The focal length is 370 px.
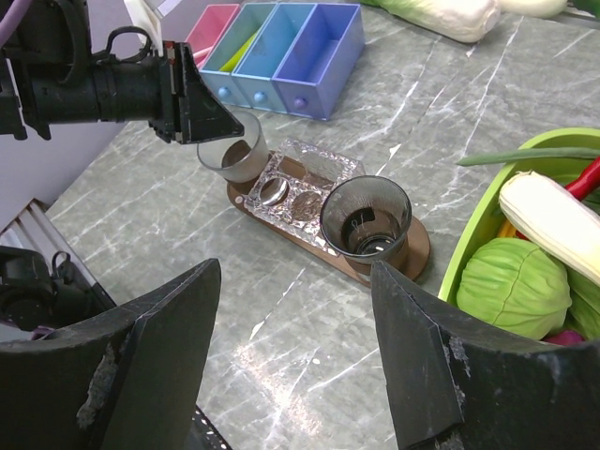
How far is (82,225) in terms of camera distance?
0.645 metres

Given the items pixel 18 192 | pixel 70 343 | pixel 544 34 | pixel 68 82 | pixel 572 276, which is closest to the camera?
pixel 70 343

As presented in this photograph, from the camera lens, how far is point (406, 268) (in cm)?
40.8

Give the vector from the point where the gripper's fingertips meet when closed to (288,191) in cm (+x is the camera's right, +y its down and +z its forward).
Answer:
(-1.5, -5.3, 25.6)

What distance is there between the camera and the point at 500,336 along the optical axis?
75mm

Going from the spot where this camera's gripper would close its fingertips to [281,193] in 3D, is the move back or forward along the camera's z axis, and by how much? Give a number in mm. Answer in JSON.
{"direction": "forward", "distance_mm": 258}

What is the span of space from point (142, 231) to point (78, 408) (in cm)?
58.0

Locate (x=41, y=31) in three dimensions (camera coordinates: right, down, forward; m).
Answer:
(-0.202, -0.146, 0.278)

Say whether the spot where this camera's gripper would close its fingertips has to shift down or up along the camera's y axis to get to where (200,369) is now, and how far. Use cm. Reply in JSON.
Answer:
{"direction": "down", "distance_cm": 3.1}

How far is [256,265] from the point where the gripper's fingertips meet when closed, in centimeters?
35.9

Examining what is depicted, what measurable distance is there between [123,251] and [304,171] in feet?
1.152

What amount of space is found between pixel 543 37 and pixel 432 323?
1.964ft

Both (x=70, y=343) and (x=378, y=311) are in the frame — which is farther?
(x=378, y=311)

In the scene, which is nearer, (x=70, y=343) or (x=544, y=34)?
(x=70, y=343)

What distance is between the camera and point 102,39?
2.173ft

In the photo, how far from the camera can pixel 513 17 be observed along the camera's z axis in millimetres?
542

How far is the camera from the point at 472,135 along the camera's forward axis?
0.483m

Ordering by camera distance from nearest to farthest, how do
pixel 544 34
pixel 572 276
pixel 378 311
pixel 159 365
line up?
pixel 159 365 < pixel 378 311 < pixel 572 276 < pixel 544 34

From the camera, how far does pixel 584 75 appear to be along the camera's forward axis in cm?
46.9

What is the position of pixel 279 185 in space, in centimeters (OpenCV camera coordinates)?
(-3.0, -4.2, 41.2)

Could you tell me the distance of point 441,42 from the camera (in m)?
0.565

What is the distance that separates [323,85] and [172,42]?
232 mm

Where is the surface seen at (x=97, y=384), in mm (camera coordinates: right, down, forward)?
(-37, 29, 64)

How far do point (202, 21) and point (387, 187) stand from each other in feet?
1.806

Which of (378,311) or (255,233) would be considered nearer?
(378,311)

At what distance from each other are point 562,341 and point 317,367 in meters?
0.241

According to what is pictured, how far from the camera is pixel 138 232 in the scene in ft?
1.951
